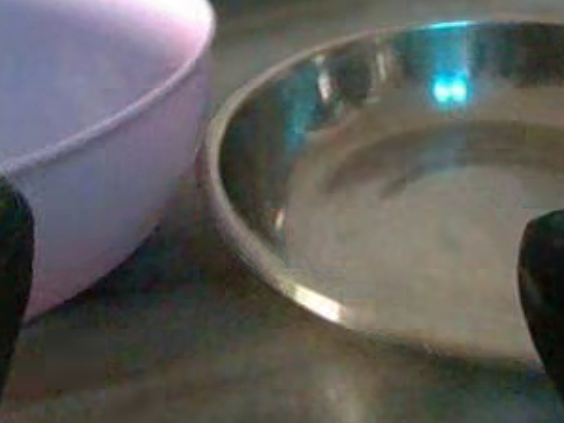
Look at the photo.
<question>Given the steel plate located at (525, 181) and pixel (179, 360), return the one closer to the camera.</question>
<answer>Closer: pixel (179, 360)</answer>
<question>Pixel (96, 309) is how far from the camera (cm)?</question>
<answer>I'd estimate 18.0 cm.</answer>
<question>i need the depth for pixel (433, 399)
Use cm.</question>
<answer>That's 15.3 cm.</answer>
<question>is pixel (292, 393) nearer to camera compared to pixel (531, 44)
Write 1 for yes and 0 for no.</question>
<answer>1</answer>
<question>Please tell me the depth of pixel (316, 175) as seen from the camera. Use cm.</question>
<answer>Approximately 20.8 cm.</answer>
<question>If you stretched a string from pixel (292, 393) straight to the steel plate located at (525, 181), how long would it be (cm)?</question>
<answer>Roughly 9.0 cm in a straight line.</answer>
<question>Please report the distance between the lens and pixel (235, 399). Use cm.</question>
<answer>Around 15.7 cm.</answer>
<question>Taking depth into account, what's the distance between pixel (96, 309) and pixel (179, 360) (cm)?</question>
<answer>About 2.8 cm, straight-line.</answer>
